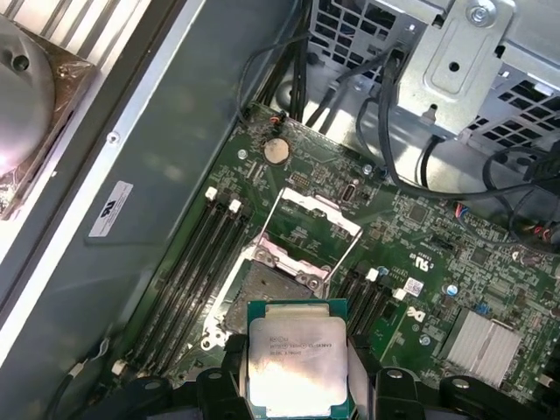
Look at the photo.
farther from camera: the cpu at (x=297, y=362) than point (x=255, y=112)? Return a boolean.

false

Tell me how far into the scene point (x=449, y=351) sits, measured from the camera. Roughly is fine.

In camera coordinates, point (x=449, y=351) has a depth of 260 mm.

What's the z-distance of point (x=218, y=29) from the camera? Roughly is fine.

The distance from the camera to point (x=218, y=29) comes out to 165 mm.

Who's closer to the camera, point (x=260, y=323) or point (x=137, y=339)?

Measured from the camera, the closer of point (x=260, y=323) and point (x=137, y=339) is point (x=260, y=323).

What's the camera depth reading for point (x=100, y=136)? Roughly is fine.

The camera sees point (x=100, y=136) at a depth of 131 mm.

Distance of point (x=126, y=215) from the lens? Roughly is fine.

The distance between the lens and point (x=126, y=215) is 186 mm.

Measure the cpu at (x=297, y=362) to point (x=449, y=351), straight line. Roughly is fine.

The estimated distance from point (x=449, y=351) to the cpu at (x=297, y=362) is 167 mm.

